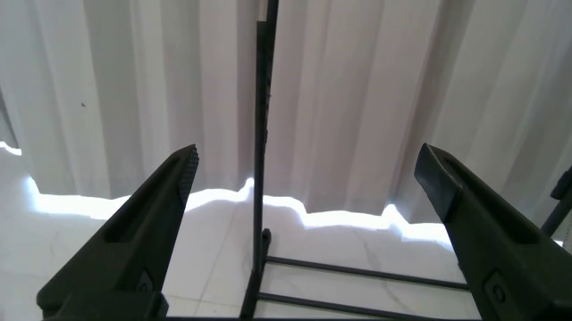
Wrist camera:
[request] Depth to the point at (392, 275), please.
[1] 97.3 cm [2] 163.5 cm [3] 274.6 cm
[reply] 1
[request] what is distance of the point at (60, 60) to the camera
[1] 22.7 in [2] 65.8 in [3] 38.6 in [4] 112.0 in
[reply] 3
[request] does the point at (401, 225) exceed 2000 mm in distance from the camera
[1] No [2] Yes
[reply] 1
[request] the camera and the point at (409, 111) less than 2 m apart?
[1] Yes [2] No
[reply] 1
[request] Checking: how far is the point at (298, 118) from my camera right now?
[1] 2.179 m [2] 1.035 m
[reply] 2
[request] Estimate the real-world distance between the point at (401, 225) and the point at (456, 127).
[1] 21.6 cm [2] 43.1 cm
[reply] 2
